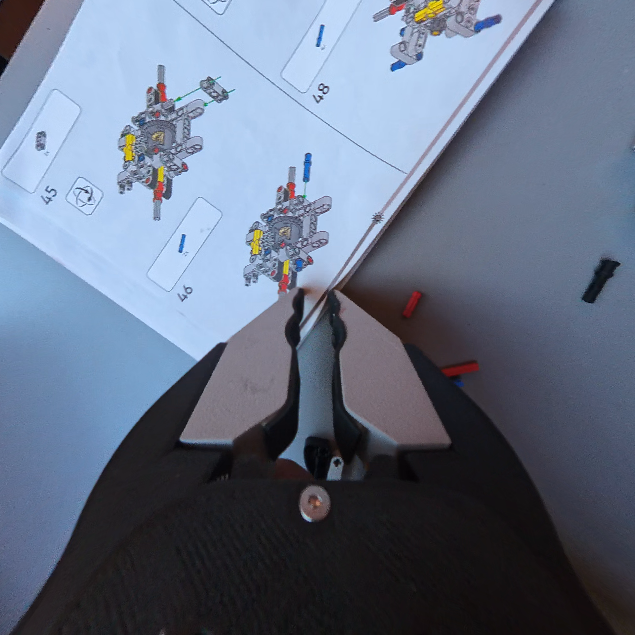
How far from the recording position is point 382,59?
5.22 inches

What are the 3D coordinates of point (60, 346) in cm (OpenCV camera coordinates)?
(-15.3, 1.7, 15.8)

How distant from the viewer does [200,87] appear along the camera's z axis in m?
0.14

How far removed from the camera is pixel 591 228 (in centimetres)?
15.1

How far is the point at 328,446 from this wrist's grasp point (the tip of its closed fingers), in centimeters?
9.1

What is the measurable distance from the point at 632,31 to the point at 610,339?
0.17 meters

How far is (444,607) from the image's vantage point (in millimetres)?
39

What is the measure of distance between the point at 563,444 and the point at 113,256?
0.29m

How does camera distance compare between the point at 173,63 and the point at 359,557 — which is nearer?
the point at 359,557

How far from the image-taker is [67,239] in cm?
15.2

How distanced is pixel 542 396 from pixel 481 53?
0.18m

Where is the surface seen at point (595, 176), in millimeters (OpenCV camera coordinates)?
(155, -79, 149)

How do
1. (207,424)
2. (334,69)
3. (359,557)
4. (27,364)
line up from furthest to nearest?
(27,364) > (334,69) > (207,424) > (359,557)

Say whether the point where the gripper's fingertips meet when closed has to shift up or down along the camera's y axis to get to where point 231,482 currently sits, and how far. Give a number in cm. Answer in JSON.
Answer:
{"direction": "down", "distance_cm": 4.8}

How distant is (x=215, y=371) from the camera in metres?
0.08

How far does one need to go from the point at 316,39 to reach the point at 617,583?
14.16 inches

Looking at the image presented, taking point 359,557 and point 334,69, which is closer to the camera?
point 359,557

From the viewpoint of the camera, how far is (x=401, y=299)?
0.15 m

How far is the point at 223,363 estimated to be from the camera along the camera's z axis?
0.09 meters

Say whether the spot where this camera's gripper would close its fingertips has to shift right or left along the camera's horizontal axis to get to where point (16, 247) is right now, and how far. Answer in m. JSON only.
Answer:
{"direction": "left", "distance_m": 0.174}

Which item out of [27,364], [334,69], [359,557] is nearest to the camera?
[359,557]

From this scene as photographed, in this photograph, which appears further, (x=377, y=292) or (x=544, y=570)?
(x=377, y=292)

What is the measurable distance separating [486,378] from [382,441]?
125mm

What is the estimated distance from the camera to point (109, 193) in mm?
149

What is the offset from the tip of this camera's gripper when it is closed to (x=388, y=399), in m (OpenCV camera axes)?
(0.020, 0.038, -0.078)

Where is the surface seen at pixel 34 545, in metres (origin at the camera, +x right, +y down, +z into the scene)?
(-0.176, 0.142, 0.166)

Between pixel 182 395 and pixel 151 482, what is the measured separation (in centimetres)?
2.3
